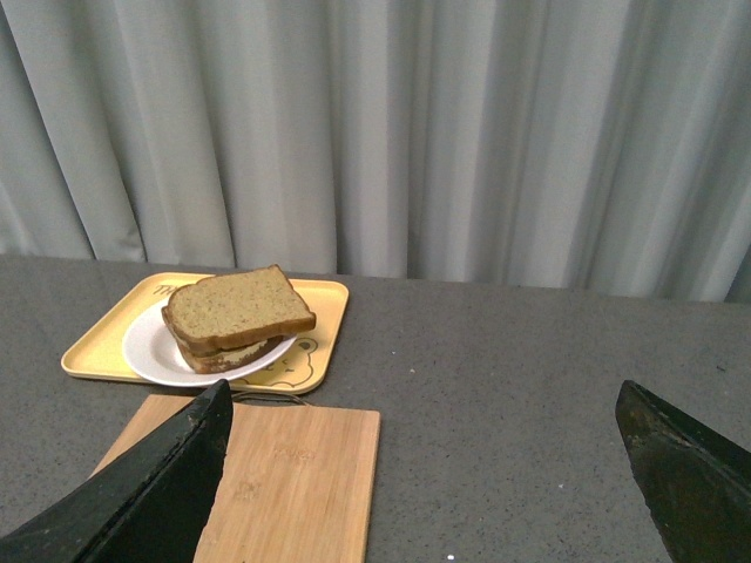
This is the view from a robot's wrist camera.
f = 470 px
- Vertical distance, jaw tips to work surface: 11 inches
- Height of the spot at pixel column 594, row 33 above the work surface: 13 inches
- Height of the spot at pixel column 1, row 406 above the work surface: 0 inches
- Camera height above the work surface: 14 inches
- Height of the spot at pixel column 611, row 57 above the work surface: 12 inches
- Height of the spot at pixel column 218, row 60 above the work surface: 12 inches
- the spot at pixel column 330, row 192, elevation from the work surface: 5 inches
